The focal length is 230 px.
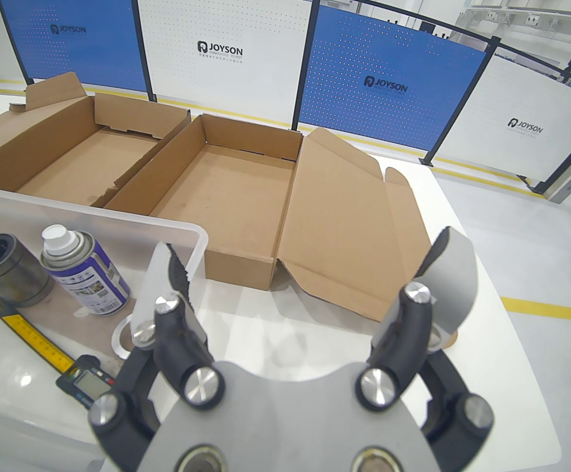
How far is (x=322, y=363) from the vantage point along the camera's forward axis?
0.255 m

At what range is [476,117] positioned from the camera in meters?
1.968

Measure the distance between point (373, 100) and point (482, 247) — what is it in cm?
153.7

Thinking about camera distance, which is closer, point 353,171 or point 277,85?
point 353,171

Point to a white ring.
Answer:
[122,336]

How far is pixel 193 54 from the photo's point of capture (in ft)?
6.607

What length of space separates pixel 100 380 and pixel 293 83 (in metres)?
2.422

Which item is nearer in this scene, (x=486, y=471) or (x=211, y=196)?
(x=486, y=471)

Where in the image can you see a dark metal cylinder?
[14, 269]

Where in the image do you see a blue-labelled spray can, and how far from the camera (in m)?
(83,269), 0.197 m

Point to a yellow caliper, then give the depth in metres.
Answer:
(48, 354), 0.214 metres

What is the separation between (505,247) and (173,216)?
2.122 meters

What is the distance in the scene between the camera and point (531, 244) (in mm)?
1611

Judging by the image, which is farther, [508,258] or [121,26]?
[121,26]

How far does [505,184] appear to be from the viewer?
7.236 ft

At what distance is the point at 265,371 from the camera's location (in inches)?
9.60

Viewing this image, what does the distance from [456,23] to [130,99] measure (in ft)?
10.671

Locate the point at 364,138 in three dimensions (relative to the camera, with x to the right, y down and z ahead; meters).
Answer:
(0.814, -0.998, 2.327)

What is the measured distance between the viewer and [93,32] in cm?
193.1

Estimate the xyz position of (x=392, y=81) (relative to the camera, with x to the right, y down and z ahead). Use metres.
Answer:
(0.936, -1.348, 1.910)

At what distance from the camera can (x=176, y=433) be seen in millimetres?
53
